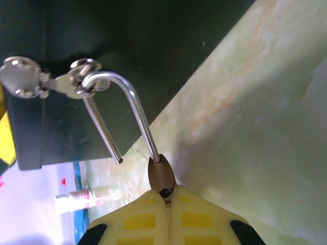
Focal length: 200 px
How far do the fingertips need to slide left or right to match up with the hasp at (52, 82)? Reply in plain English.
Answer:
The lateral move that lines the hand up with the hasp at (52, 82) is 47 millimeters left.
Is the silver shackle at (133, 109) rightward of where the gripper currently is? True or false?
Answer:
false
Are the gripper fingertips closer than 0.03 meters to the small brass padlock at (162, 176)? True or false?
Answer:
true
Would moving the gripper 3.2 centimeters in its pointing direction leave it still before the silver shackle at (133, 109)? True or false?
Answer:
false
